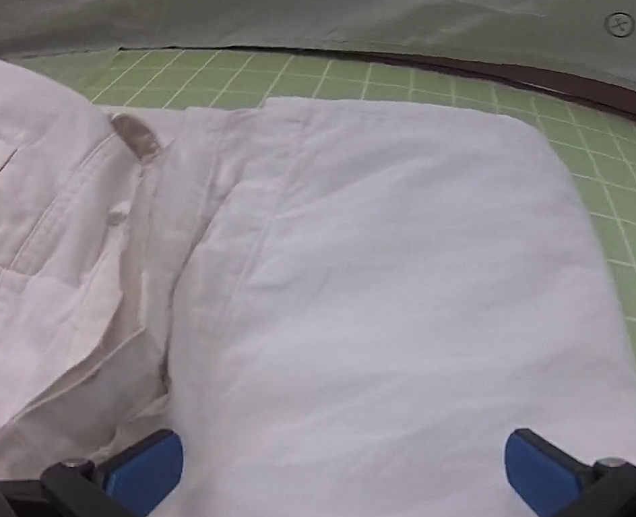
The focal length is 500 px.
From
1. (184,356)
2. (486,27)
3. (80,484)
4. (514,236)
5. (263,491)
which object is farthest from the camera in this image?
(486,27)

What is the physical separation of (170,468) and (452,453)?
0.324ft

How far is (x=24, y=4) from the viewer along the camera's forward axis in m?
0.465

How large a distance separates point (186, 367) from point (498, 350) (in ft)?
0.406

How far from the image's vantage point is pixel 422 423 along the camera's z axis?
171 millimetres

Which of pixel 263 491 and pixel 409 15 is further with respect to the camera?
pixel 409 15

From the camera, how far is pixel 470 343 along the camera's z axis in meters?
0.194

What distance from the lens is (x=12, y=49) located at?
50.8 centimetres

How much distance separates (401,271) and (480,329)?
43 mm

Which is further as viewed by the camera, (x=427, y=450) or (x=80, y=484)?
(x=427, y=450)

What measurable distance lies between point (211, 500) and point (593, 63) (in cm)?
47.1

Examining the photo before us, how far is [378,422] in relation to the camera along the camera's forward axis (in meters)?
0.172

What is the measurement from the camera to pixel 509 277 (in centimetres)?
21.6

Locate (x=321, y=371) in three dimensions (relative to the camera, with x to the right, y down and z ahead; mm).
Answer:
(1, 42, 186)

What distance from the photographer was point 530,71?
1.414 ft

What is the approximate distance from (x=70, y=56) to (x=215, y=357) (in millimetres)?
473

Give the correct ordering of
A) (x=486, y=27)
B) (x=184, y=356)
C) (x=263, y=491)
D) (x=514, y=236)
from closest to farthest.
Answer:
(x=263, y=491) < (x=184, y=356) < (x=514, y=236) < (x=486, y=27)

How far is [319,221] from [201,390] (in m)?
0.098

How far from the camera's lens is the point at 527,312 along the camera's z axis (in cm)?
20.4

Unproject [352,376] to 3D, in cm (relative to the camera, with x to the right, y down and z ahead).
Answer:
(1.3, 4.4, 18.4)

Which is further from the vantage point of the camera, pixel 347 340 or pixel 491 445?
pixel 347 340

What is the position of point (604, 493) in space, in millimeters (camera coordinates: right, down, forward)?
(48, 39, 68)

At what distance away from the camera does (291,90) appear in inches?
16.10
